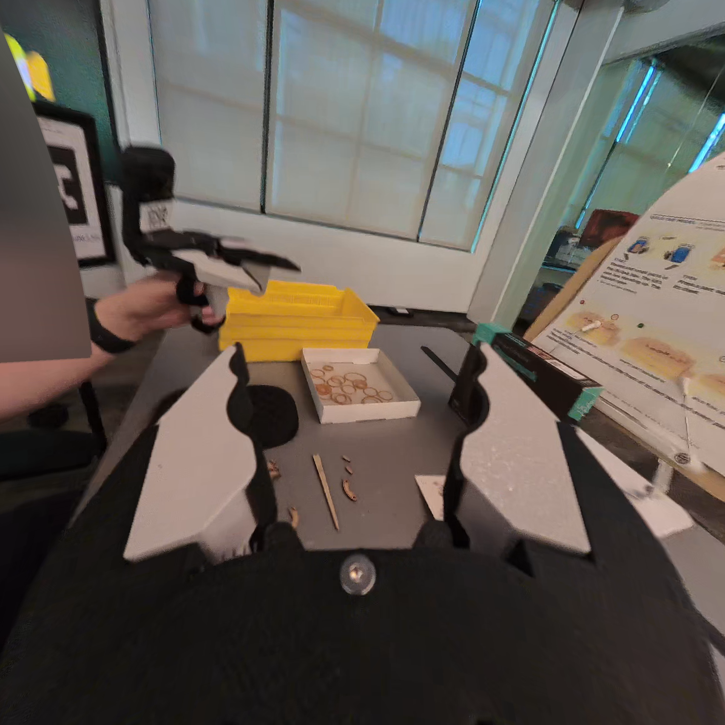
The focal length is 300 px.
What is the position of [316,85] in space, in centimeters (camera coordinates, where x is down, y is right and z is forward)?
(-215.2, -35.6, 236.3)

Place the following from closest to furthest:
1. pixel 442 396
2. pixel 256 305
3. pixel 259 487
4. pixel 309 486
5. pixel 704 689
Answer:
pixel 704 689 < pixel 259 487 < pixel 309 486 < pixel 442 396 < pixel 256 305

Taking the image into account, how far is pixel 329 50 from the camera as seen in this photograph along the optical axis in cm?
228.9

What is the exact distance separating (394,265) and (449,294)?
848 millimetres

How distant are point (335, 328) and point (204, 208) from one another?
2496 mm

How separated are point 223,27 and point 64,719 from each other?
319.9 cm

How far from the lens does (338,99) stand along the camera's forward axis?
2.45 metres

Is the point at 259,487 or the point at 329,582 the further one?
the point at 259,487

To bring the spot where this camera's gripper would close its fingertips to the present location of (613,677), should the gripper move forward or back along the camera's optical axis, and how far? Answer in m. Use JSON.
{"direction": "back", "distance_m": 0.113}

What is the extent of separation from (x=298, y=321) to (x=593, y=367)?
1.522 feet

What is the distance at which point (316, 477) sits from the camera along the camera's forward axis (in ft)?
1.24

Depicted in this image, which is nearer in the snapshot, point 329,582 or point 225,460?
point 329,582

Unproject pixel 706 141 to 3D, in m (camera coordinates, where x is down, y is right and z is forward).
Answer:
(-2.722, 4.240, 3.751)

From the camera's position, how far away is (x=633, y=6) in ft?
7.64

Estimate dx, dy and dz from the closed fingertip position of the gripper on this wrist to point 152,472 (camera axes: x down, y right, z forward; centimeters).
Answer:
(3.9, -4.8, -8.2)

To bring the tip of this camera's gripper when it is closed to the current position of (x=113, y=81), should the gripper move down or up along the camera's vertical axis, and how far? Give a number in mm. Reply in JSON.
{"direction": "up", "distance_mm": 1767}

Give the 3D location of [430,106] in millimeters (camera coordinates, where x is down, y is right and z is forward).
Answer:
(-2260, 598, 2683)

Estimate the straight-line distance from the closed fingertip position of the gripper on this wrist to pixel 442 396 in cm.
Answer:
48.2

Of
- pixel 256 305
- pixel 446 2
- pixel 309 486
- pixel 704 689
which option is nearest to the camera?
pixel 704 689

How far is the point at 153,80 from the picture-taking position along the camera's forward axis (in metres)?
2.00

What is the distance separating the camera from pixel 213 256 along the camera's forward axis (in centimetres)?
35.5

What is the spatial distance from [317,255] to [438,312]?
1.70 meters

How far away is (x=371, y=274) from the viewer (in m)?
3.19

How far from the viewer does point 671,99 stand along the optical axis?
3337 mm

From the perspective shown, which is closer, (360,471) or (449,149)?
(360,471)

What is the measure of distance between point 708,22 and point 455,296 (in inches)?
97.22

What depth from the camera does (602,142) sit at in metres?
3.33
